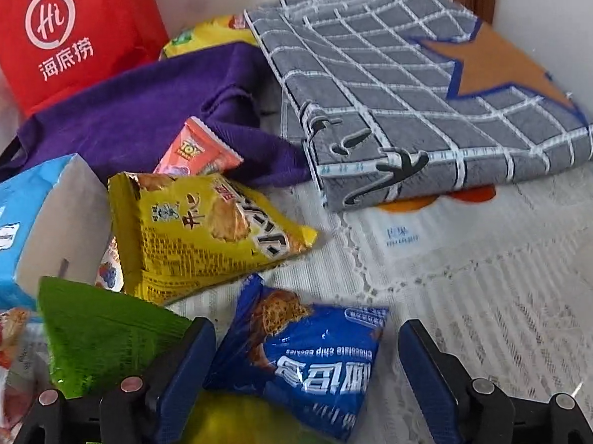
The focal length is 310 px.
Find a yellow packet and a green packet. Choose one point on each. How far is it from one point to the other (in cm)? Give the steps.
Yellow packet: at (199, 233), depth ~ 11.3 cm
Green packet: at (99, 333), depth ~ 7.8 cm
Offset across the image ~ 4.0 cm
Depth offset = 11.3 - 7.8 = 3.5 cm
Total distance = sqrt(offset across the image**2 + depth offset**2) = sqrt(4.0**2 + 3.5**2) = 5.3 cm
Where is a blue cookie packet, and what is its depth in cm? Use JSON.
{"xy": [315, 363], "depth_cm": 10.2}
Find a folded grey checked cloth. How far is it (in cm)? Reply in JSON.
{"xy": [425, 102], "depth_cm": 18.1}
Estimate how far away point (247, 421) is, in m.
0.102
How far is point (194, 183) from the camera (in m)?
0.113
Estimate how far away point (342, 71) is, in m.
0.196
